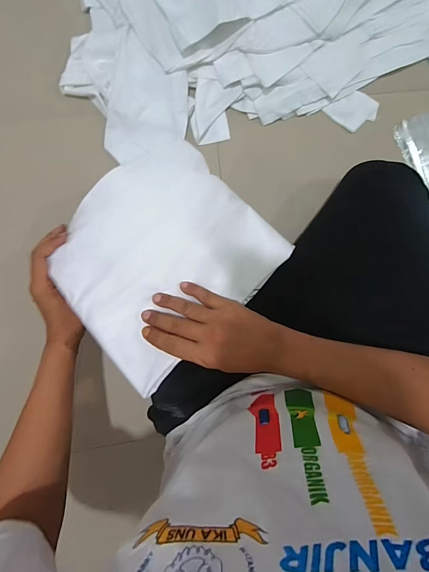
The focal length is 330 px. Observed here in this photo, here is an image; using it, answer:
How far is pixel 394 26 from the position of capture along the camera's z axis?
537mm

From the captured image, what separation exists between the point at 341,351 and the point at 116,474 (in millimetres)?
461

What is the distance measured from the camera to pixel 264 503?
272 mm

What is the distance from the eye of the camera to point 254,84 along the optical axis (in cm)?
54.7

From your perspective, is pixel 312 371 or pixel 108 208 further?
pixel 108 208

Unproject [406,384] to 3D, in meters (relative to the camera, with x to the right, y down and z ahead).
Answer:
(0.202, 0.101, 0.336)

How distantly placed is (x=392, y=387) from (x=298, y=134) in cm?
48.2

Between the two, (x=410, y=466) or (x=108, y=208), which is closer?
(x=410, y=466)

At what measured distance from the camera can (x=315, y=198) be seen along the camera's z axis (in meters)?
0.606

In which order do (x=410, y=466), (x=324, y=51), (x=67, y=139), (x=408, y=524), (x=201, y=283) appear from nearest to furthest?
(x=408, y=524), (x=410, y=466), (x=201, y=283), (x=324, y=51), (x=67, y=139)

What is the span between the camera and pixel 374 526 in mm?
236

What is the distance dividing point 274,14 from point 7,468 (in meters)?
0.748

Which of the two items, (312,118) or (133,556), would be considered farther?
(312,118)

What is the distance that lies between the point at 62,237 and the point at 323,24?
1.816 ft

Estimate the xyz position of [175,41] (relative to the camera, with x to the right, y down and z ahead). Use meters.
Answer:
(-0.064, -0.413, 0.519)

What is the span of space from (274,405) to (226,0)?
1.931 feet

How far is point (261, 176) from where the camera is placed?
24.60 inches

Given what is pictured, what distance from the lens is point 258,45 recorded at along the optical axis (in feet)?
1.711

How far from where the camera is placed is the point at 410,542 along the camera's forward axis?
22.2 centimetres

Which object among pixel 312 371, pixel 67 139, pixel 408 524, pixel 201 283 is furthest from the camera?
pixel 67 139

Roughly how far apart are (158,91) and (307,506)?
61.9 centimetres

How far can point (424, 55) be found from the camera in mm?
564

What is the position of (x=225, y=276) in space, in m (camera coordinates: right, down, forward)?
(0.017, -0.016, 0.447)
